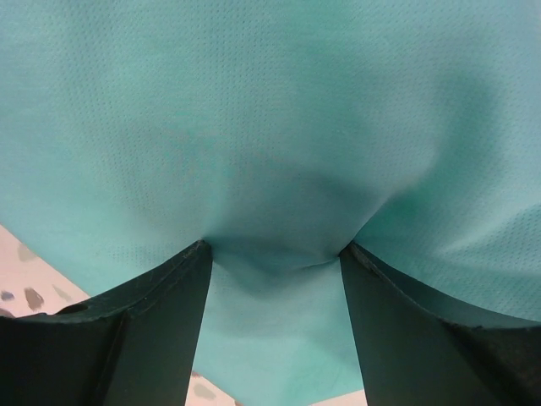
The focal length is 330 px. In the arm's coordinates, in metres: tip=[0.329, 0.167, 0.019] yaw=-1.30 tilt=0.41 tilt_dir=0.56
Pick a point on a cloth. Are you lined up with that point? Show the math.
Cloth: at (279, 131)
Spot straight below the gripper: (274, 248)
Offset right in the picture ≈ 0.003 m
Offset up in the picture ≈ 0.055 m
Picture right, in the arm's axes = (cos(yaw), sin(yaw)) = (cos(-1.30), sin(-1.30)) = (0.267, -0.964)
Picture up, in the arm's axes = (-sin(yaw), cos(yaw)) = (0.964, 0.267)
Move = offset right × picture right + offset up × picture up = 0.003 × (0.267, -0.964) + 0.055 × (0.964, 0.267) = (0.054, 0.012) m
Goal = tip + move = (0.329, 0.167) + (0.054, 0.012) = (0.383, 0.179) m
Distance to move = √(0.054² + 0.012²) = 0.055 m
Lined up (within 0.02 m)? 0.055 ≥ 0.02, so no
